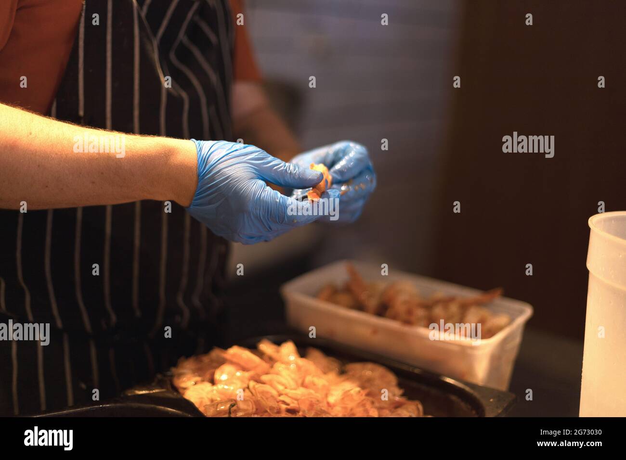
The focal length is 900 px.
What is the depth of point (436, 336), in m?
0.98
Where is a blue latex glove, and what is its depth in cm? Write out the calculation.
Pixel: (248, 193)
Edges: (198, 178), (319, 216)
Size in pixels = √((319 - 198)² + (216 - 178)²) = 127 px
Physical size ≈ 12.4 cm
Depth = focal length × physical size / size in pixels = 900 × 12.4 / 127 = 87.9 cm
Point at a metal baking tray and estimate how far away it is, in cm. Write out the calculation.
Pixel: (409, 379)
Edges: (45, 413), (511, 394)
Size in pixels = √((511 - 45)² + (413 - 394)²) = 466 px
Physical size ≈ 47.5 cm
Depth = focal length × physical size / size in pixels = 900 × 47.5 / 466 = 91.7 cm
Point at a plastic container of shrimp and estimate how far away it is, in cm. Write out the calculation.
Pixel: (404, 335)
Edges: (282, 294), (515, 354)
Size in pixels = √((515 - 282)² + (354 - 294)²) = 241 px
Physical size ≈ 27.6 cm
Depth = focal length × physical size / size in pixels = 900 × 27.6 / 241 = 103.1 cm
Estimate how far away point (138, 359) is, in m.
1.01
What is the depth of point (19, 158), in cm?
79.4
